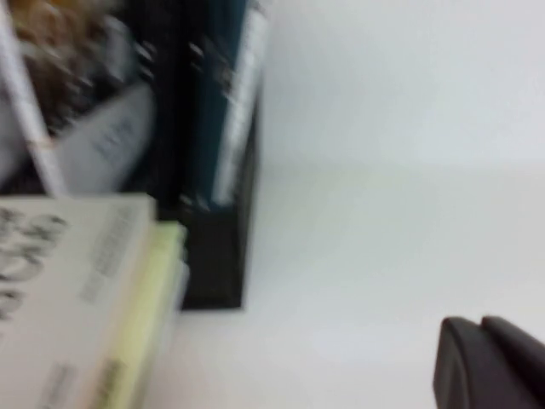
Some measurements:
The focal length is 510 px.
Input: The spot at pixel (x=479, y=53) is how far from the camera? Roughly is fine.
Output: 0.55 m
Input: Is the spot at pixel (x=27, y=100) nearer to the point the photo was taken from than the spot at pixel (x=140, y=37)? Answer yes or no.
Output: yes
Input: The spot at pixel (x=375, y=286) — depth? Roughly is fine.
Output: 0.43 m
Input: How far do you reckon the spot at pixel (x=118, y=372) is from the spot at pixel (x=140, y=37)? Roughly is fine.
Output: 0.40 m
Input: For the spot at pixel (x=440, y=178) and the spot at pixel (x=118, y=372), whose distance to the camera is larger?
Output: the spot at pixel (x=440, y=178)
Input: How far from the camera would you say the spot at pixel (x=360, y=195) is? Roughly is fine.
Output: 0.56 m
